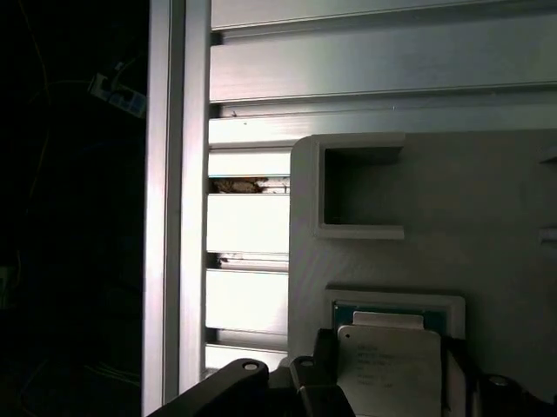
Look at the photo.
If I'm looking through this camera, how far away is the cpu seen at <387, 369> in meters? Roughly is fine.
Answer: roughly 0.14 meters
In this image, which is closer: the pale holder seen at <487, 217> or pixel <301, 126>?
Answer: the pale holder seen at <487, 217>
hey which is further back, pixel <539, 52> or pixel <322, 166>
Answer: pixel <539, 52>
